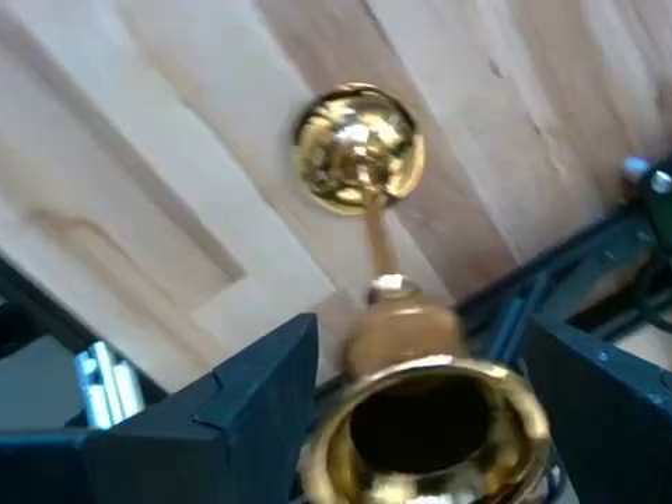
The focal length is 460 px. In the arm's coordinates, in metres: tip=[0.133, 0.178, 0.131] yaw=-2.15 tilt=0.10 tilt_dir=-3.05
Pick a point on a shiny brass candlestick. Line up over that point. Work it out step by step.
Shiny brass candlestick: at (366, 182)
Going straight down, the gripper lands at: (429, 329)
Offset right in the picture ~ -0.012 m
Offset up in the picture ~ -0.003 m
Picture right, in the arm's axes = (cos(yaw), sin(yaw)) = (cos(-2.15), sin(-2.15)) = (-0.547, -0.837)
Picture up, in the arm's axes = (-sin(yaw), cos(yaw)) = (0.837, -0.547)
Move = offset right * picture right + offset up * picture up = -0.012 * (-0.547, -0.837) + (-0.003) * (0.837, -0.547) = (0.004, 0.012) m
Target = tip + move = (0.133, 0.178) + (0.004, 0.012) = (0.137, 0.190) m
Distance to move = sqrt(0.004**2 + 0.012**2) = 0.013 m
Lined up to begin with (within 0.02 m)? 0.013 < 0.02, so yes
